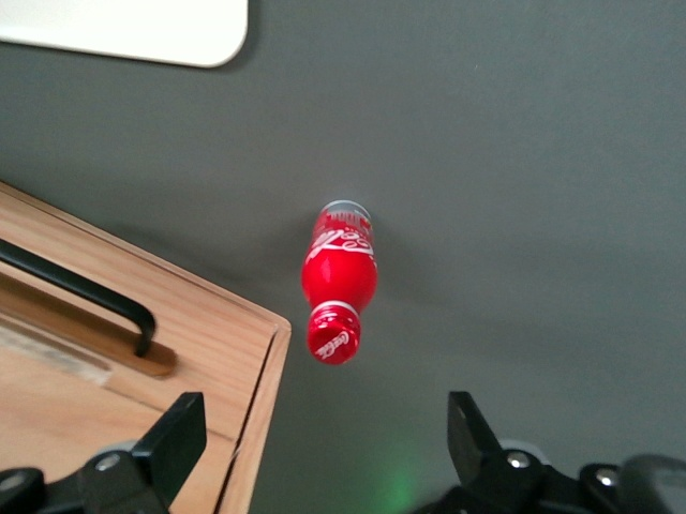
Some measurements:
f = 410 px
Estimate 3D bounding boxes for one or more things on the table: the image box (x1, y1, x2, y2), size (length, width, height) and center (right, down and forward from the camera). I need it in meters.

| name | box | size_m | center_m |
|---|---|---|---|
| red coca-cola bottle | [301, 200, 377, 364] | [0.047, 0.038, 0.188] | [-0.001, 0.000, 0.295] |

